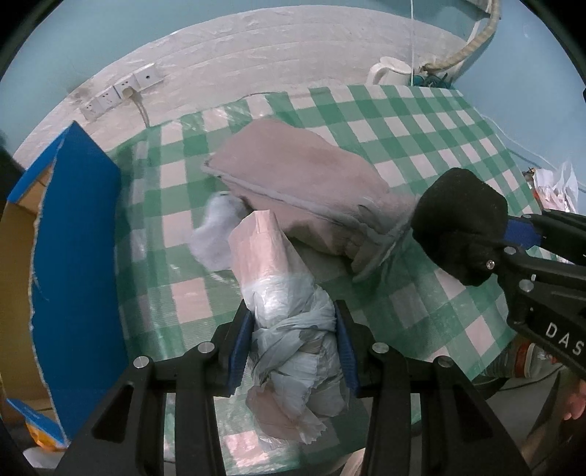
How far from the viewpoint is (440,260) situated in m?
0.116

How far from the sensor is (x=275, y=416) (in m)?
0.078

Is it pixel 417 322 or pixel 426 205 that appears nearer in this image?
pixel 426 205

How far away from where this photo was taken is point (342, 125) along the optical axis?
0.827 ft

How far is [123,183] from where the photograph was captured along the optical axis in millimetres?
218

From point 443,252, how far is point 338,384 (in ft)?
0.306

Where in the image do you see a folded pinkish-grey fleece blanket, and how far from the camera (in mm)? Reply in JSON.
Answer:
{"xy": [300, 179], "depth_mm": 190}

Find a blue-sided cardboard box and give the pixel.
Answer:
[73,256]

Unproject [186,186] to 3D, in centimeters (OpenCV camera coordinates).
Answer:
(-10.9, -6.3, 21.2)

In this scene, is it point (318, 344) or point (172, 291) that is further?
point (172, 291)

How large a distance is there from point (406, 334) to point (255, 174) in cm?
20.0

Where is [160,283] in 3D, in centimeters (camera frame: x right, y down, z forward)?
(-11.5, 3.2, 17.2)

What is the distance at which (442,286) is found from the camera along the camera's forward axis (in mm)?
187

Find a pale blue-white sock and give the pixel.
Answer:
(216, 234)

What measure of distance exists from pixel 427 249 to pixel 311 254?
4.08 inches

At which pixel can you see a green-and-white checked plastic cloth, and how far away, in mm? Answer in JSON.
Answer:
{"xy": [421, 153], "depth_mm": 249}

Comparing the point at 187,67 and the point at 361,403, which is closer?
the point at 361,403

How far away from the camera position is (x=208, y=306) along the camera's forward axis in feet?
0.574

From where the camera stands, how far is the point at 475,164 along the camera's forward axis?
0.244 metres

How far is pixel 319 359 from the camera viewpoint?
0.286 ft

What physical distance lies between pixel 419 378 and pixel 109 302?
25.0cm
